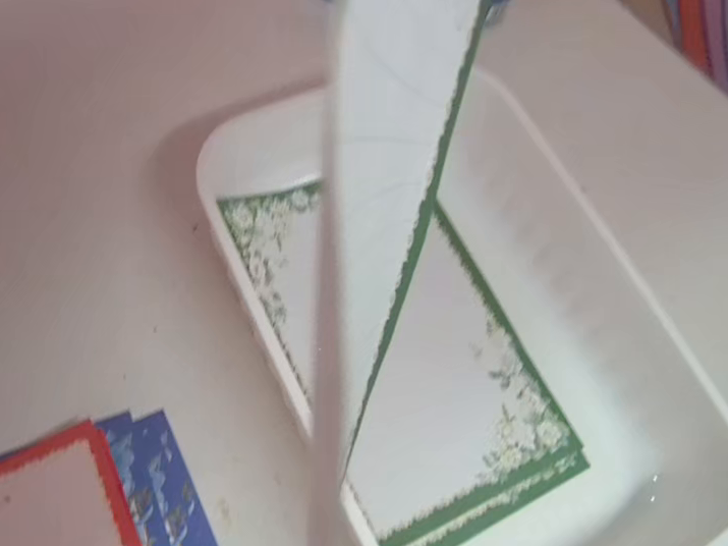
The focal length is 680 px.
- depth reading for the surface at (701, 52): 78 cm
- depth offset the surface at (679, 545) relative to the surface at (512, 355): -9 cm
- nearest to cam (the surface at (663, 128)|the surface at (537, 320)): The surface at (537, 320)
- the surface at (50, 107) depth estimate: 50 cm
